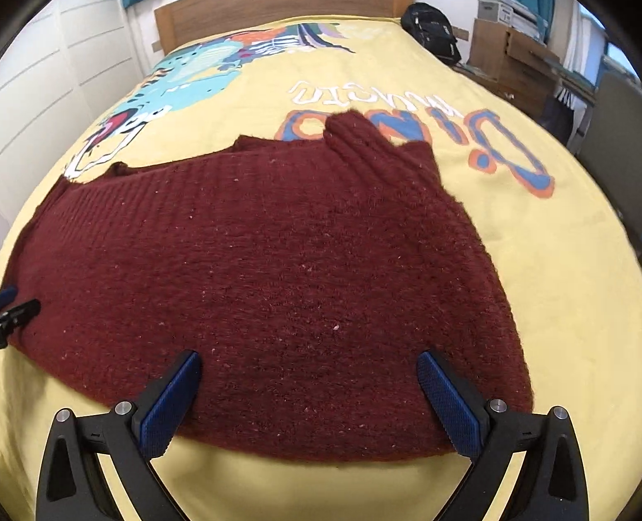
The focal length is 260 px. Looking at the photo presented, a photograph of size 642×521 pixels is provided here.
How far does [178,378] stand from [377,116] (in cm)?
31.9

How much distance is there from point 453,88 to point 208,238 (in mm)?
593

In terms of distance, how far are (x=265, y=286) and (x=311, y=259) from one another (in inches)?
1.04

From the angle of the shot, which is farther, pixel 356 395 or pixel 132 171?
pixel 132 171

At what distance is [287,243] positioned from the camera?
13.4 cm

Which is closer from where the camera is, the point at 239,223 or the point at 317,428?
the point at 317,428

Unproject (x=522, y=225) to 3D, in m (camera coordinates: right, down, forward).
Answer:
(0.175, -0.034, 0.172)

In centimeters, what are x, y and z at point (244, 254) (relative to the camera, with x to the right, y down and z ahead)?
(-4.0, -0.3, 13.1)

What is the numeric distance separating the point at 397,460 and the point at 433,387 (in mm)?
45

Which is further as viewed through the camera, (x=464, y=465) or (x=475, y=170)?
(x=475, y=170)

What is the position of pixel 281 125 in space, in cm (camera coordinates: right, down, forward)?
(-4.4, -15.7, 26.5)

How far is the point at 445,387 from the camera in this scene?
7.5 cm

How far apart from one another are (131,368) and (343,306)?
4.48 inches

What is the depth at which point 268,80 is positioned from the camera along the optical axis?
0.414 m

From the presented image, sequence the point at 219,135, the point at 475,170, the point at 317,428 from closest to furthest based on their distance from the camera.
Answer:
the point at 317,428
the point at 475,170
the point at 219,135

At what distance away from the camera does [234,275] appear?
0.407 ft

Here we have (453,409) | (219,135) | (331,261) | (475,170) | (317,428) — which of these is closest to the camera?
(453,409)

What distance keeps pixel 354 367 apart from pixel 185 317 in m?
0.085

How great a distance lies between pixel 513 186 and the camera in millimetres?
199

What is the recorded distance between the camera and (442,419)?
2.87 inches

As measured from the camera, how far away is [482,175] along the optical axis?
0.205 metres

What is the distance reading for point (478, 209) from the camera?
0.181 meters

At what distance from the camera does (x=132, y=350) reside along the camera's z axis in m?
0.102
